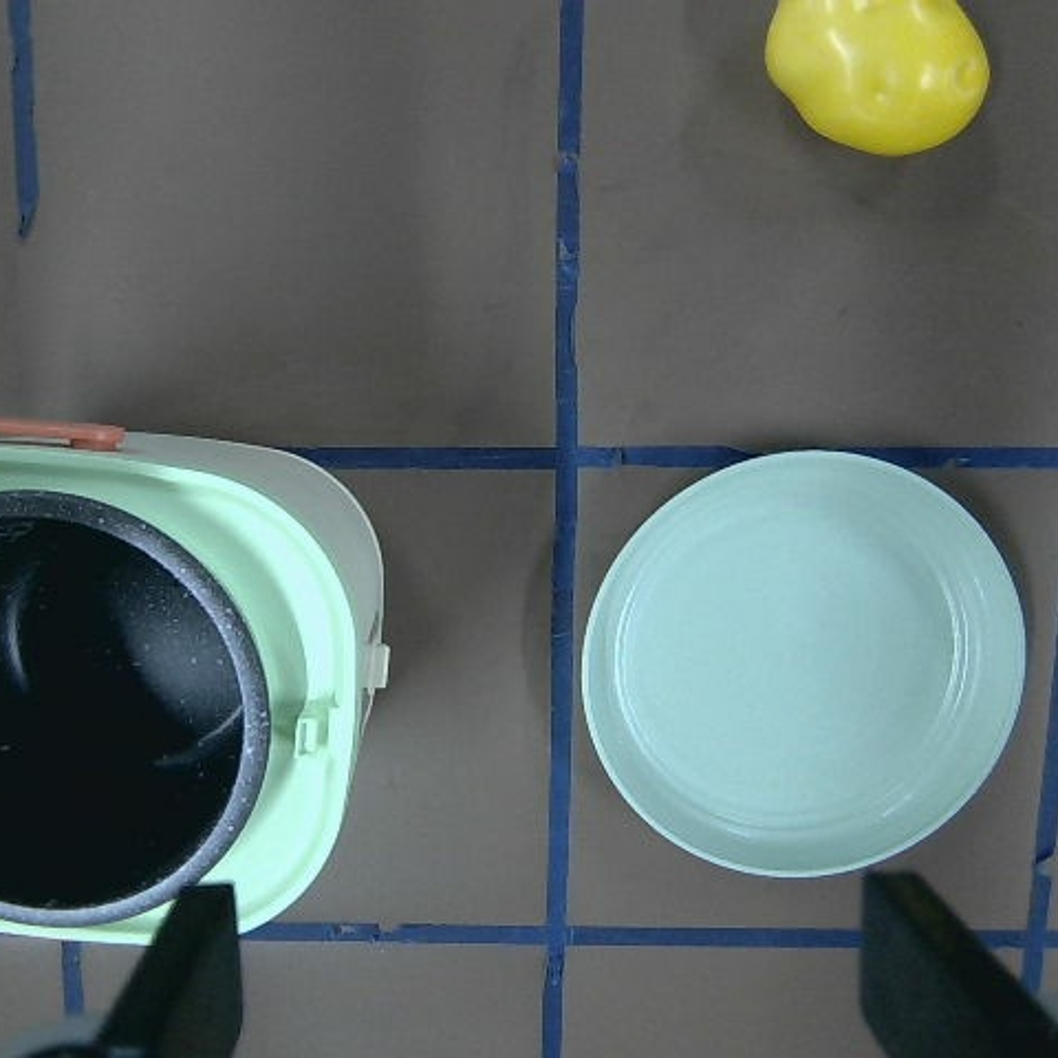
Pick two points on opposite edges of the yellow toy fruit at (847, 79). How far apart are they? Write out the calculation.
True span ≈ 8.7 cm
Edge pixels: (770, 79), (990, 79)
Span in pixels = 990 - 770 = 220 px
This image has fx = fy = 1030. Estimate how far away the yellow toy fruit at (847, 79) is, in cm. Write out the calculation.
Distance from the camera = focal length · true span / span in pixels = 1030 · 8.7 / 220 = 40.7 cm
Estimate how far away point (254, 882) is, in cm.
33.0
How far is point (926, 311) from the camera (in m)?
0.466
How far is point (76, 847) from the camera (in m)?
0.351
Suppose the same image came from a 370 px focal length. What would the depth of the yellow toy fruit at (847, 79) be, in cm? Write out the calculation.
Distance from the camera = focal length · true span / span in pixels = 370 · 8.7 / 220 = 14.6 cm
